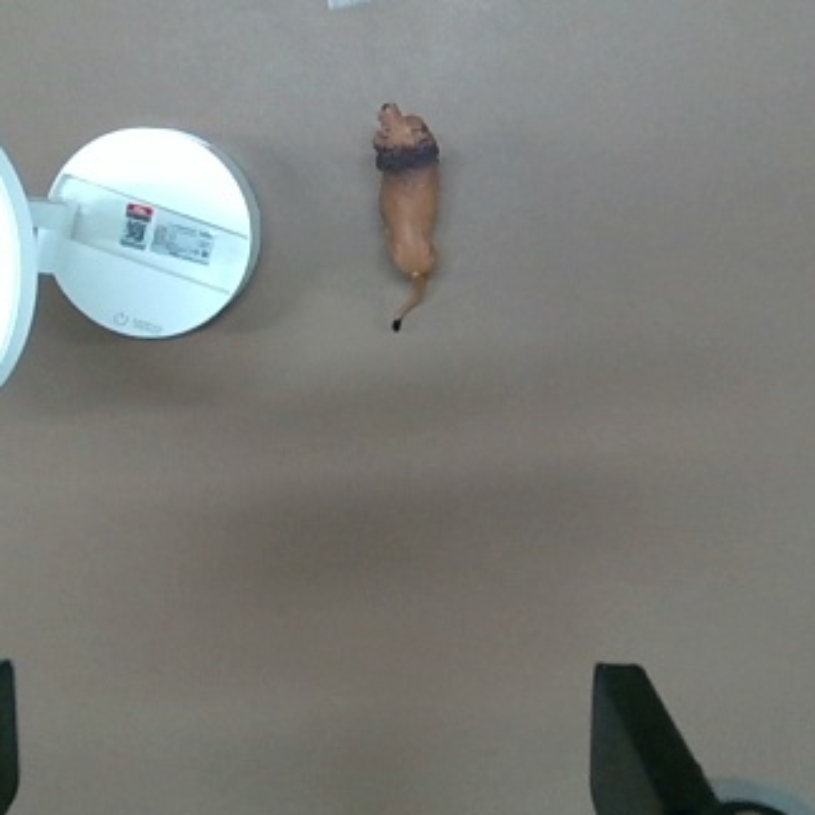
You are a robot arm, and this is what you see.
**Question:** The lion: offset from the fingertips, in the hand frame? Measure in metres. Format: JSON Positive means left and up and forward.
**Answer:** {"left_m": -0.034, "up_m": 0.089, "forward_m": 0.370}

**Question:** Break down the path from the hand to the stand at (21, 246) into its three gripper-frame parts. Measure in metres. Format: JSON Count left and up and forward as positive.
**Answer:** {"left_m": 0.104, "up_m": 0.071, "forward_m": 0.164}

